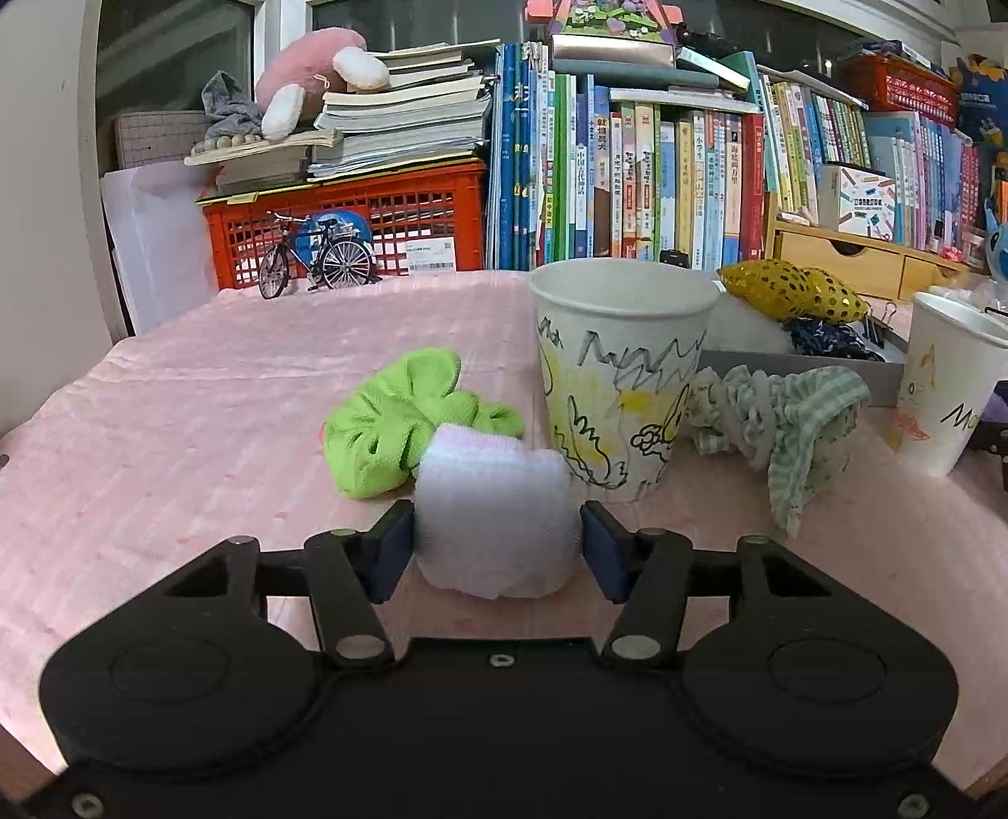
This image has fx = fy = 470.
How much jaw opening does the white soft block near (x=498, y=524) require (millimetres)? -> 49 millimetres
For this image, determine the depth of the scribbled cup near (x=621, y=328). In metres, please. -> 0.151 metres
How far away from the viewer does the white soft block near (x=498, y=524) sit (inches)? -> 5.0 inches
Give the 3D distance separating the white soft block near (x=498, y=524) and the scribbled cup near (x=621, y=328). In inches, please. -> 2.9 inches
